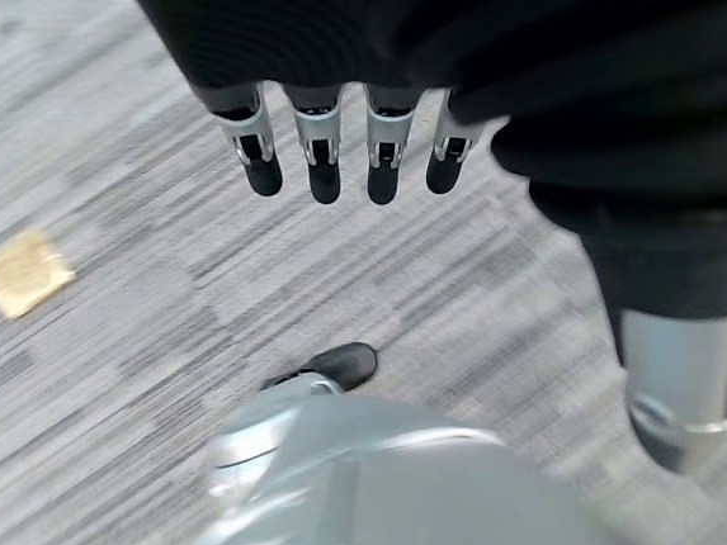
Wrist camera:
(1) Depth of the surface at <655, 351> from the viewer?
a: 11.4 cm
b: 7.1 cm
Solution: a
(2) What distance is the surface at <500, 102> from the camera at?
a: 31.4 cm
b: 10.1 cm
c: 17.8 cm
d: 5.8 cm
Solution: d
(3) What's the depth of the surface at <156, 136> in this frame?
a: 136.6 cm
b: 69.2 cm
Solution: b
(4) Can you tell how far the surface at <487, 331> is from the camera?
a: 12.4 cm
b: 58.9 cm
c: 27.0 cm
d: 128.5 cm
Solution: b
